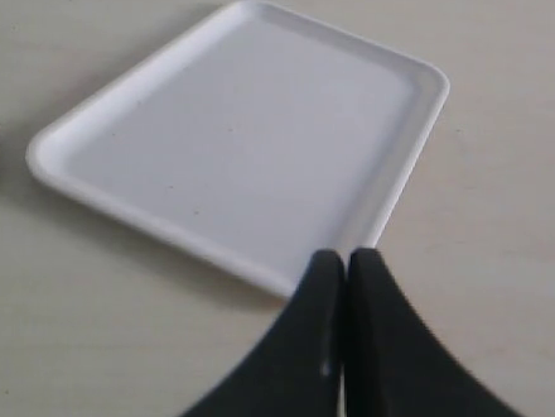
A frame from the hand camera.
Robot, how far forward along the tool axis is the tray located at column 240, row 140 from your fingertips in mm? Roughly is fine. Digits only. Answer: 263
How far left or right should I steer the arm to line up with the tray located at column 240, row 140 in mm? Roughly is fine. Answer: left by 67
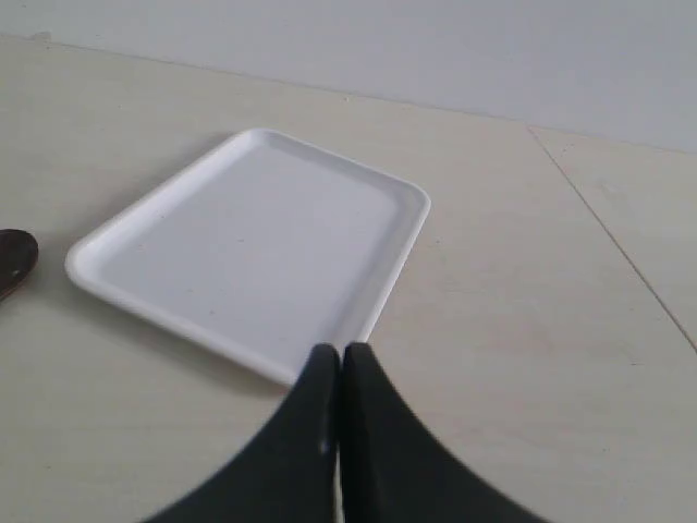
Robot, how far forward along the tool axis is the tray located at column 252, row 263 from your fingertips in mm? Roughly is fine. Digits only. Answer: 251
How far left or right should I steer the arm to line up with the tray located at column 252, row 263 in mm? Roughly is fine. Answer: left by 64
